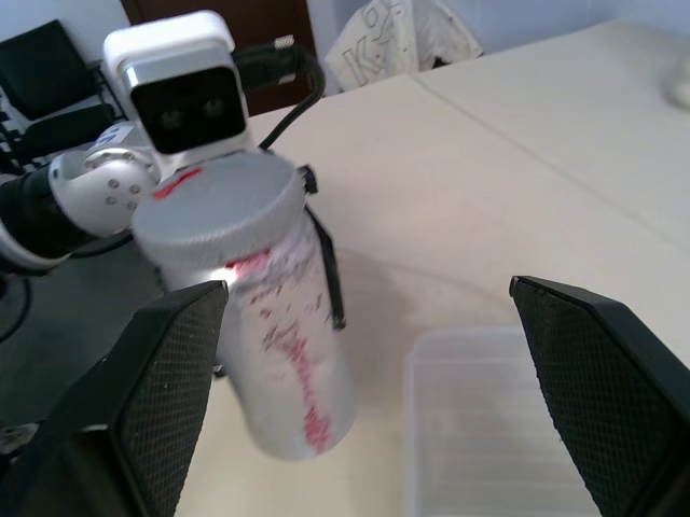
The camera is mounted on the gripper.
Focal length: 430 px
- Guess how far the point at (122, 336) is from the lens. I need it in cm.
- 7.0 centimeters
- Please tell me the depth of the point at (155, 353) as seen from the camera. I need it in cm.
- 6.6 centimeters
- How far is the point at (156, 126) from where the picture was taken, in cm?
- 17.5 centimeters
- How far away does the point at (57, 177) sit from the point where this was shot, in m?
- 0.257 meters
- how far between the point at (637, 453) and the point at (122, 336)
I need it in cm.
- 8.1 centimeters
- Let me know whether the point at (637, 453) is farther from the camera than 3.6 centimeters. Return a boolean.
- True
